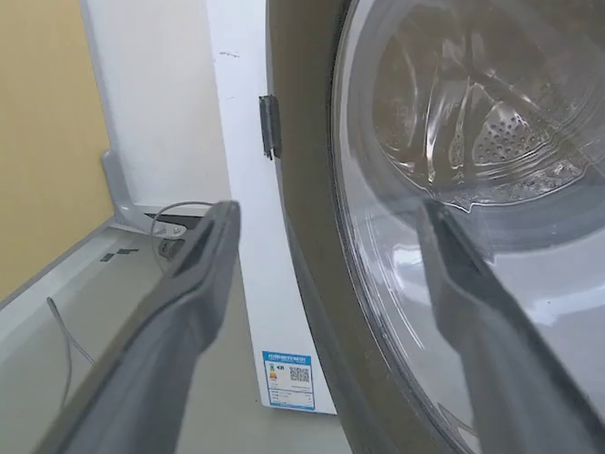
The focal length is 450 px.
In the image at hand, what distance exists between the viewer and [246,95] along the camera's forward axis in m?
0.448

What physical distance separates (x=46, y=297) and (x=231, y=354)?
47.7cm

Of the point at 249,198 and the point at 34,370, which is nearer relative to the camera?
the point at 249,198

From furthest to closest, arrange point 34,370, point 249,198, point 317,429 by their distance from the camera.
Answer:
point 34,370
point 317,429
point 249,198

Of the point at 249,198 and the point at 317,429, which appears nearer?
the point at 249,198

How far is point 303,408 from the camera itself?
0.678 meters

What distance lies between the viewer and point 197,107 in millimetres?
1049

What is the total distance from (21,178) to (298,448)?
731 mm

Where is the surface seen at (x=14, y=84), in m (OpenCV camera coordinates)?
(-0.548, -0.271, 0.846)

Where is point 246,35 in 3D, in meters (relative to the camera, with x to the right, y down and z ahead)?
(-0.056, -0.186, 0.419)

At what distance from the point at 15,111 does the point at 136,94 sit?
27.2cm

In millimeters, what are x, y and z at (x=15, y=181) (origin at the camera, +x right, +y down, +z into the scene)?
(-561, -90, 890)

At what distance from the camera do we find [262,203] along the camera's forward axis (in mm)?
508

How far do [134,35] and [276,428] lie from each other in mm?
860

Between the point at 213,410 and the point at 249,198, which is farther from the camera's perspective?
the point at 213,410

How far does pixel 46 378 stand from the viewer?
0.840m

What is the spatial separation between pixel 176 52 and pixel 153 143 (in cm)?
24.6

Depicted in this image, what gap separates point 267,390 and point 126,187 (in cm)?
74.5

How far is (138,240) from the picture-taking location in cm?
123.4

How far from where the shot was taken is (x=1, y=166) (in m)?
0.859

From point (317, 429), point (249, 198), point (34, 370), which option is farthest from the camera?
point (34, 370)

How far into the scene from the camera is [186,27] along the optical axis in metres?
0.953

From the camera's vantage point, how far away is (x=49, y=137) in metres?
0.951
